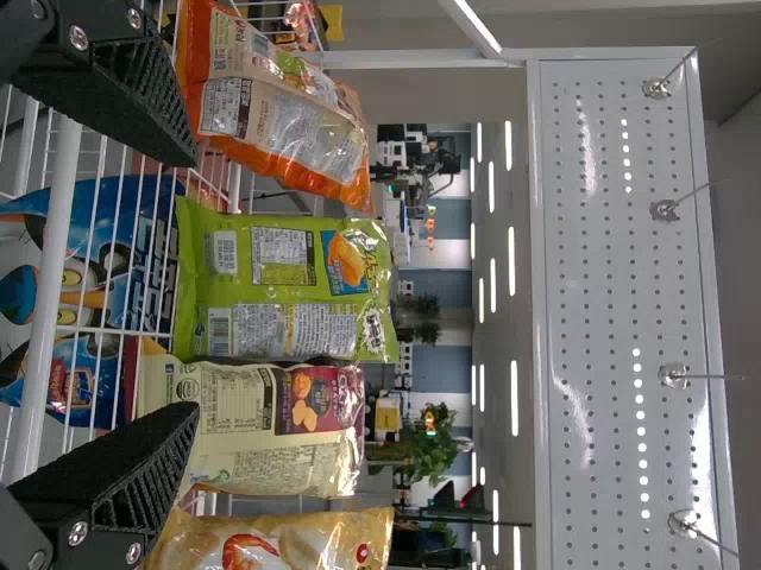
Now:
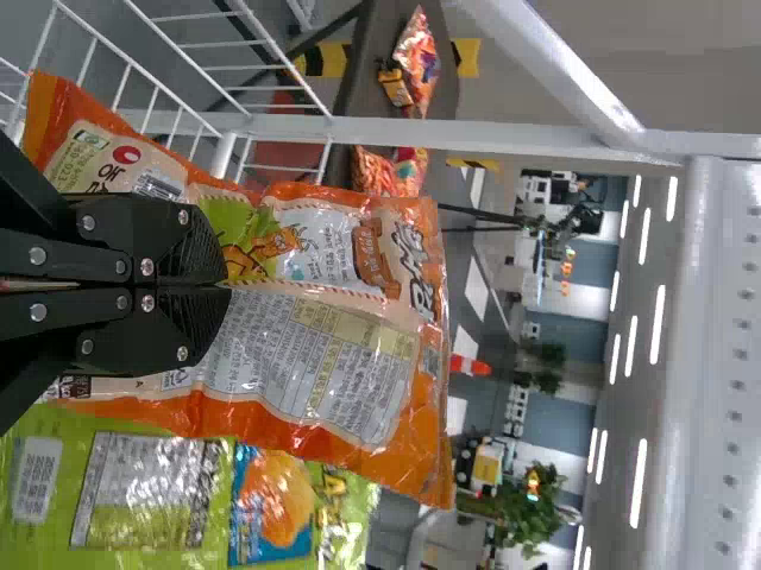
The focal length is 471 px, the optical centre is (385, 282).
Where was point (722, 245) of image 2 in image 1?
[544, 101]
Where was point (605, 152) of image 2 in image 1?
[485, 61]
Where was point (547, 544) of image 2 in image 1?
[449, 473]
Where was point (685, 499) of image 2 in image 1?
[543, 214]
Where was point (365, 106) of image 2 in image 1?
hidden
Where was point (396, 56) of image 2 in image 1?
[286, 21]
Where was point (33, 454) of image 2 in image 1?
[218, 238]
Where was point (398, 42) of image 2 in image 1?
[285, 9]
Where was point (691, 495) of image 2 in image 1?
[545, 212]
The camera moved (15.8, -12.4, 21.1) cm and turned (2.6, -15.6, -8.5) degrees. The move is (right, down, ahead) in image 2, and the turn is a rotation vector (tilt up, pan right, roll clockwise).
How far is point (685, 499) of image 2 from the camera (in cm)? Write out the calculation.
Same point in image 1: (543, 214)
Lens distortion: small
With the camera's turn undone = (543, 214) rotated by (-2.6, 15.6, 8.5) degrees = (711, 265)
Disparity in y = 265 - 499 = -234 px
Pixels from centre = 265 - 282 = -17 px
Depth = (focal length * move down - pixels from centre * move ahead) / disparity = (471 * (-12.4) - (-17) * 21.1) / (-234) = (-5840.4 - (-358.7)) / (-234) = -5481.7 / (-234) = 23.4 cm
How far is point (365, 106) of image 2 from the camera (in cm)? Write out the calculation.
Same point in image 1: hidden, so can't triangulate
Depth by eye ~ 102.6 cm
